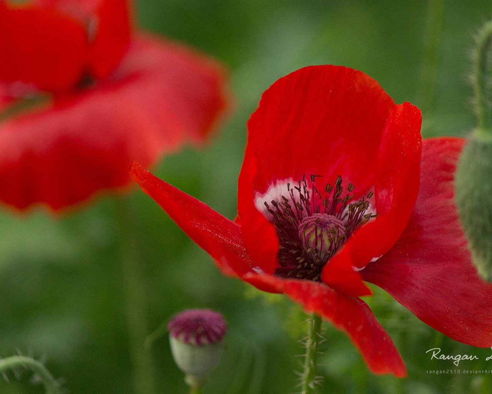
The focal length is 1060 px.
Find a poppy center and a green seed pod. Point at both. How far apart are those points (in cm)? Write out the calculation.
Poppy center: at (314, 224), depth ≈ 21.8 cm
Green seed pod: at (196, 343), depth ≈ 23.2 cm
Offset in the image plane ≈ 3.6 cm
Depth offset = 23.2 - 21.8 = 1.4 cm
Straight-line distance = sqrt(offset in the image plane^2 + depth offset^2) = sqrt(3.6^2 + 1.4^2) = 3.9 cm
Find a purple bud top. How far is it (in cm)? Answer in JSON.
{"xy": [198, 327], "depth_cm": 23.3}
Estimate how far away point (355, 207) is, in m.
0.22
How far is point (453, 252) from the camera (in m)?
0.21
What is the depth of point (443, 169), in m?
0.21
